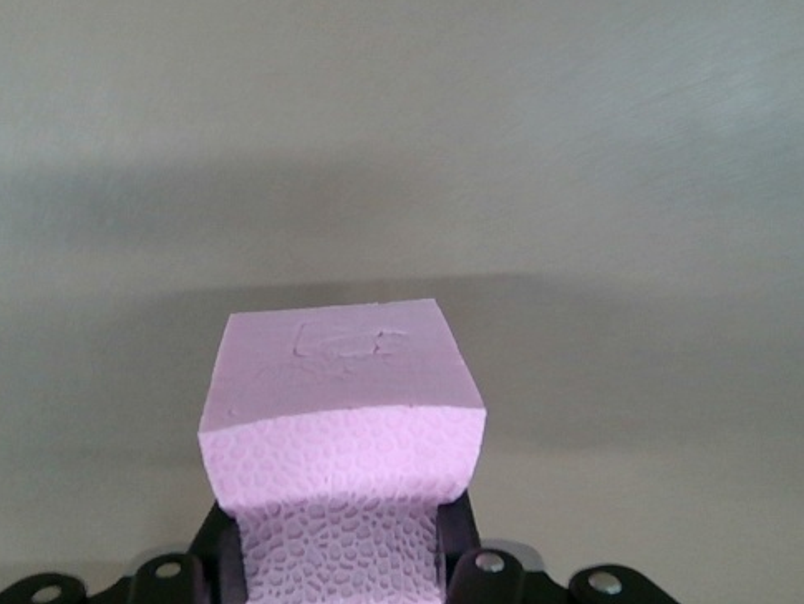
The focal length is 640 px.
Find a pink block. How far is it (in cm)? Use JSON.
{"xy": [343, 420], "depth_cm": 12.9}
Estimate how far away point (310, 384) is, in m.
0.140
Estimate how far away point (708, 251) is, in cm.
24.2
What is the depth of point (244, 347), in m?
0.157
